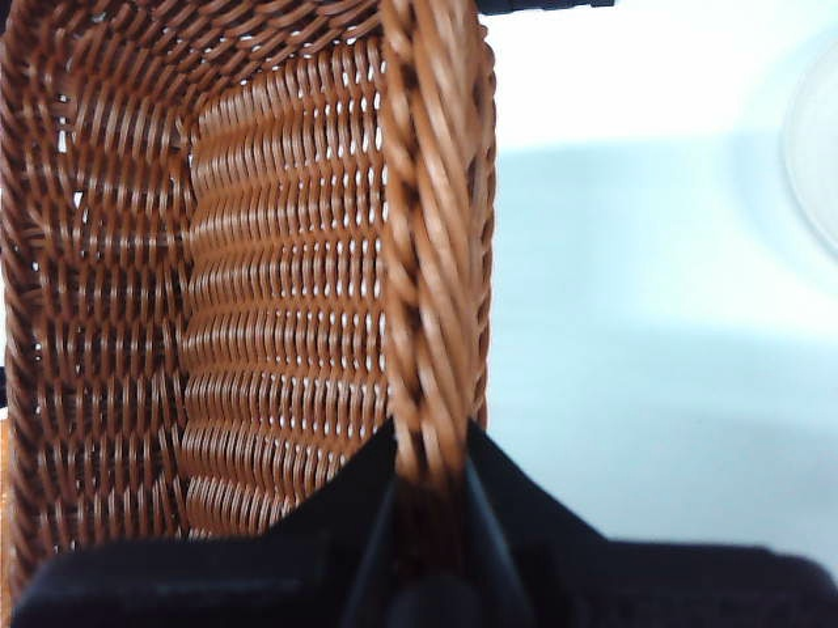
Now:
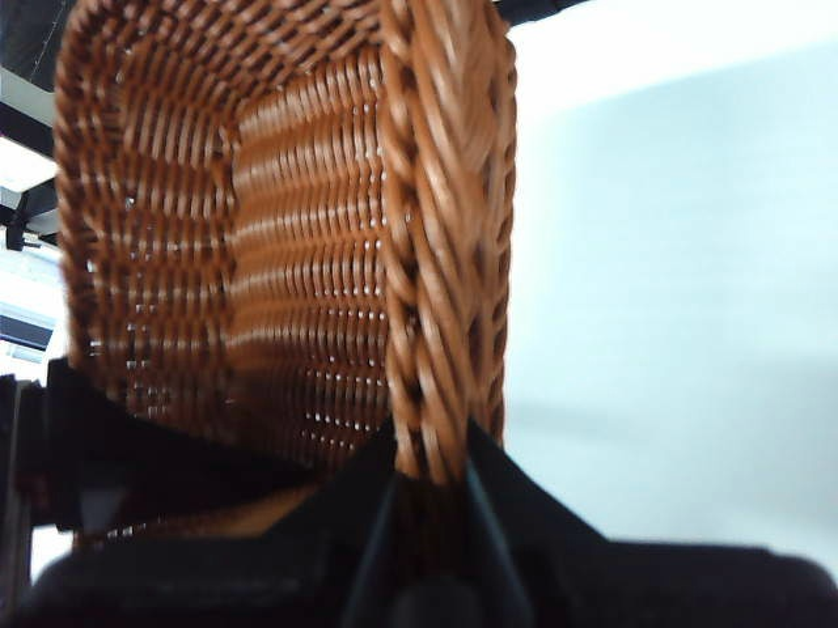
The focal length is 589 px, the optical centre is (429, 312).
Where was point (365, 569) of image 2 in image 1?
on the gripper
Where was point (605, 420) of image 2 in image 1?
hidden
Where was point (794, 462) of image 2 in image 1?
[539, 417]
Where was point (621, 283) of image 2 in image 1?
hidden
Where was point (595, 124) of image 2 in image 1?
hidden
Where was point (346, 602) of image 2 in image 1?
on the gripper
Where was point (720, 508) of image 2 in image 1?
hidden
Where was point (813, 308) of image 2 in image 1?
[568, 301]
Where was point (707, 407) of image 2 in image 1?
hidden
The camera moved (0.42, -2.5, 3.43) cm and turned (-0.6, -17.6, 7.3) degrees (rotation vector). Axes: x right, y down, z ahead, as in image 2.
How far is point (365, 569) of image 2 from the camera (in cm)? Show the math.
Same point in image 1: it moves with the camera, so can't triangulate
Depth ≈ 7.8 cm
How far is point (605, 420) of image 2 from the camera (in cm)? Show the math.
Same point in image 1: hidden, so can't triangulate
Depth ≈ 31.8 cm
